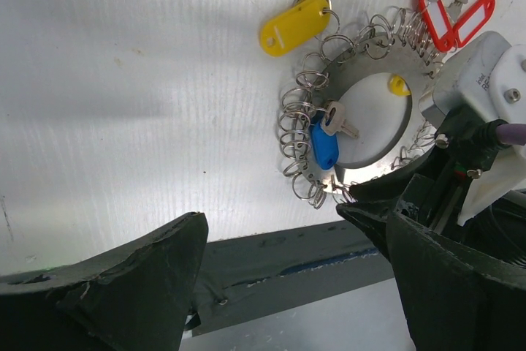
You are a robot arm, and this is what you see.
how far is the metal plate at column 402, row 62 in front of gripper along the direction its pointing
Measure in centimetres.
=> 15.0
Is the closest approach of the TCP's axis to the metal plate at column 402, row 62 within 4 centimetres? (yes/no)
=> no
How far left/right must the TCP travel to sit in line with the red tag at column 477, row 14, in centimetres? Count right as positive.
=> 15.1
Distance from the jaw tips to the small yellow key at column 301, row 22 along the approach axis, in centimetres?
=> 12.1
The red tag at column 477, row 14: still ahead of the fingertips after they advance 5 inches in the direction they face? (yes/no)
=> yes
